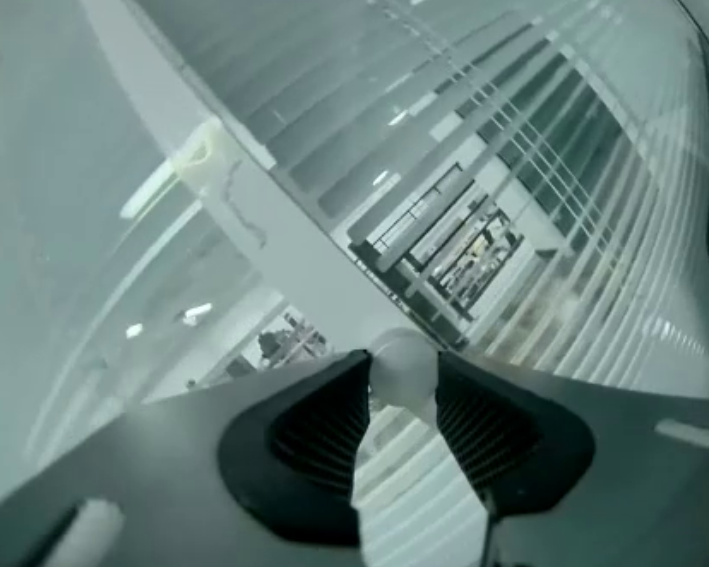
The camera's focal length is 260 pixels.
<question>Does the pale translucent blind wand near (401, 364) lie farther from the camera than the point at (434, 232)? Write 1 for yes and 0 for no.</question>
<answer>0</answer>
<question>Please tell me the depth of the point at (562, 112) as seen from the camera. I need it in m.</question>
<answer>0.139 m.</answer>
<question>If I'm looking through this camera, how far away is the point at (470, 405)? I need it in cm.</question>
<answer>8.1 cm.</answer>
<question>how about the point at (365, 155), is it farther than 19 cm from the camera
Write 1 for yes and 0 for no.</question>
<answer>0</answer>
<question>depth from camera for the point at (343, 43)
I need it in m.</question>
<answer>0.136 m.</answer>
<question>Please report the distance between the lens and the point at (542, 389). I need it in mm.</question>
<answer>60 mm.</answer>
